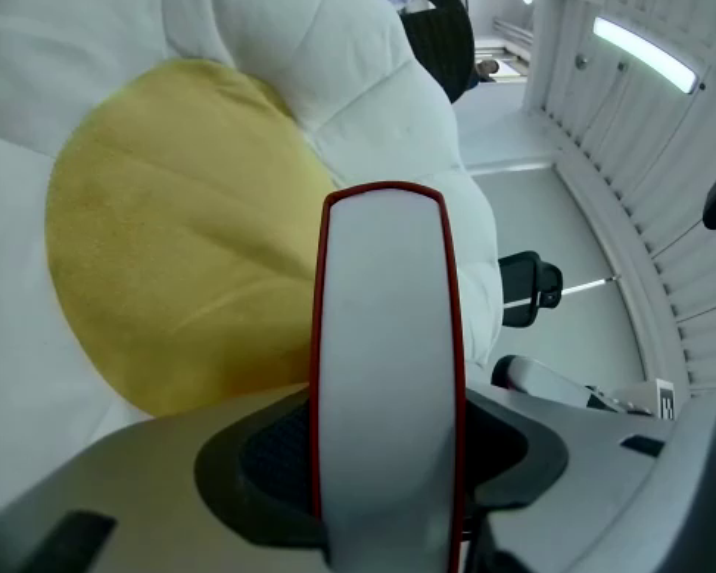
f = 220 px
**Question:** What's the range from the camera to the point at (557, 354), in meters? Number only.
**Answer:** 1.656

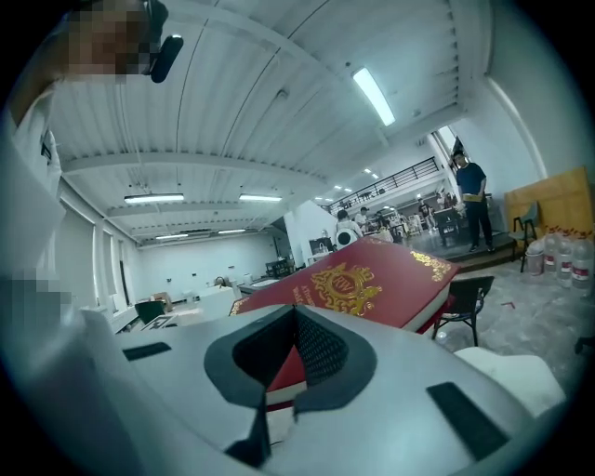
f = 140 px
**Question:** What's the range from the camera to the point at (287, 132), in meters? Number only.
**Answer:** 1.810

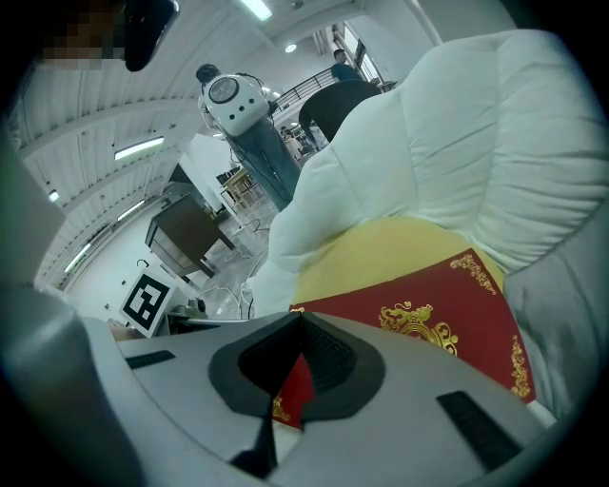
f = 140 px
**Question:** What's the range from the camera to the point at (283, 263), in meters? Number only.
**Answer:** 0.391

